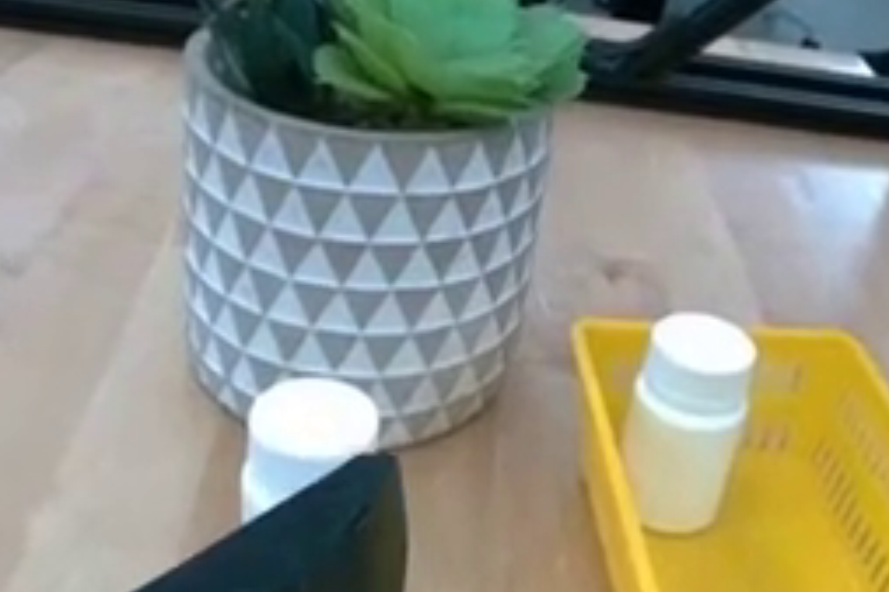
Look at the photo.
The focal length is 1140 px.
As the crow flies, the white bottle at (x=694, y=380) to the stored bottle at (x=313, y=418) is 0.127 metres.
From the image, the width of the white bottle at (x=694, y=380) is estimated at 0.038 metres.
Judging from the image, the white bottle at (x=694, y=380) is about 0.080 metres long.
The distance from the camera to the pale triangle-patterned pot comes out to 0.367 metres.
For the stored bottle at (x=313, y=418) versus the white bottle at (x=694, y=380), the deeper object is the white bottle.
